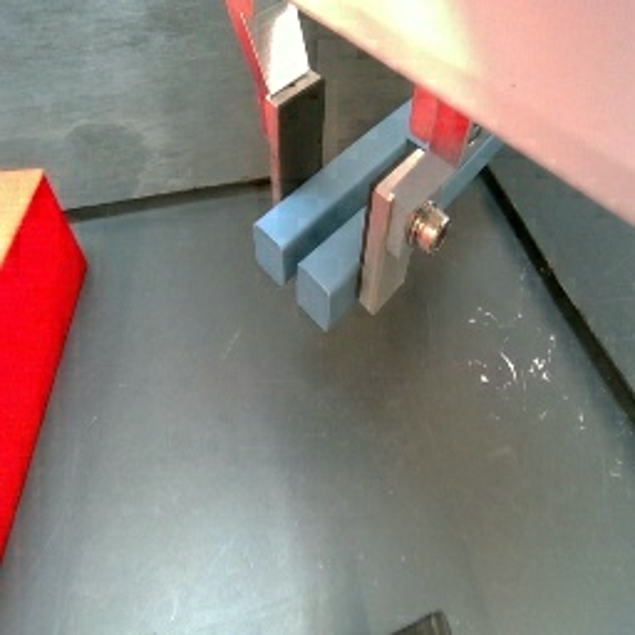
- depth order the spot at x=276, y=73 vs the spot at x=21, y=217 - farther: The spot at x=21, y=217.
- depth order the spot at x=437, y=63 vs the spot at x=358, y=234 - farther: The spot at x=358, y=234.
- depth order the spot at x=246, y=450 vs the spot at x=455, y=581 - farther: The spot at x=246, y=450.
- the spot at x=130, y=576 camera distance: 14.9 cm.
- range the spot at x=455, y=581 to the spot at x=276, y=73: 15.2 cm.
- distance from the spot at x=130, y=576 to the spot at x=21, y=217: 12.9 cm.
